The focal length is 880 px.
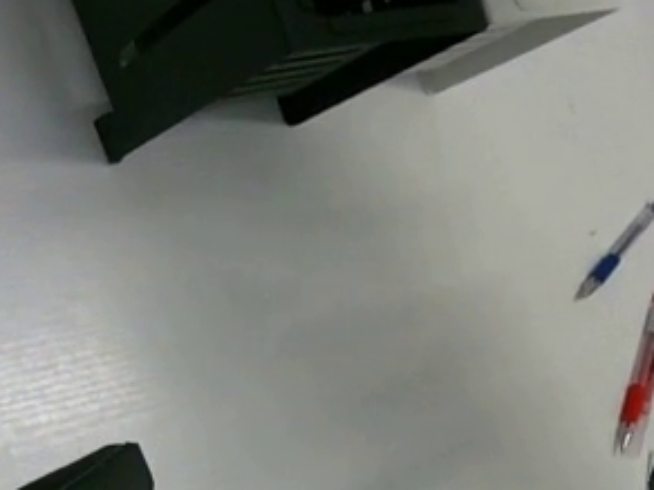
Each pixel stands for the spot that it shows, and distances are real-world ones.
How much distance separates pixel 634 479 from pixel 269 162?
340 mm

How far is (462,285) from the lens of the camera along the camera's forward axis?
0.51 m

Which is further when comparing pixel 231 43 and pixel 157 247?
pixel 157 247

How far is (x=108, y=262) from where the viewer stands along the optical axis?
0.38 metres

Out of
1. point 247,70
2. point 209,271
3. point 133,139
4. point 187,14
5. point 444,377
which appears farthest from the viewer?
point 444,377

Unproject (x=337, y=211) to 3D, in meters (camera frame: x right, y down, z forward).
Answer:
(0.006, -0.016, 0.461)

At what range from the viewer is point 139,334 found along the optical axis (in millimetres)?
379

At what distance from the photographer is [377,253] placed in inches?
18.60

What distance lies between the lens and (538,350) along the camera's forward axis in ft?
1.77

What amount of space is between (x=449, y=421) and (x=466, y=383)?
0.090 feet

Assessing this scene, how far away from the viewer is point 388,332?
465 millimetres

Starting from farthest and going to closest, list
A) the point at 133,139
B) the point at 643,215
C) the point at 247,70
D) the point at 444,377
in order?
1. the point at 643,215
2. the point at 444,377
3. the point at 133,139
4. the point at 247,70

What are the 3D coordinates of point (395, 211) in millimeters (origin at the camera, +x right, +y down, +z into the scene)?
(38, -18, 486)

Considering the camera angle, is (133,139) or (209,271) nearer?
(133,139)

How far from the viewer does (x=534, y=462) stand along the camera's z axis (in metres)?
0.51

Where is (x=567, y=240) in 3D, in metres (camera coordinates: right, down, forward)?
(0.162, -0.003, 0.581)

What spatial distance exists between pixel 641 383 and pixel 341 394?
27.0 cm

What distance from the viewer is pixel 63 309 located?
36.1cm

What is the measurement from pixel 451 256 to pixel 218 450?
0.622ft

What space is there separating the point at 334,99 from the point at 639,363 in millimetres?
321

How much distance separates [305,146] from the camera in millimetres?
457

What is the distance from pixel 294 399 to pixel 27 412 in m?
0.12

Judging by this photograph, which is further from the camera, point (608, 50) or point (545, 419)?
point (608, 50)
